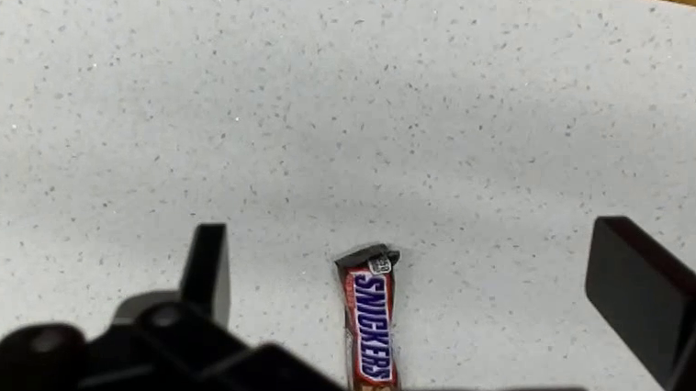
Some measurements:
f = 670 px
From the camera, how far is pixel (287,71)? Tell me briefly.
Answer:
Roughly 14.1 in.
Kindly provide the distance between pixel (579,96) and pixel (287,71). Tell me briefly.
Answer:
Somewhere around 6.3 in.
Tell me the distance from the viewpoint to pixel (145,288). Tell me briefly.
Answer:
15.8 in from the camera.
Does the gap between the lens and pixel (579,96) exceed 6.1 in?
Answer:
yes
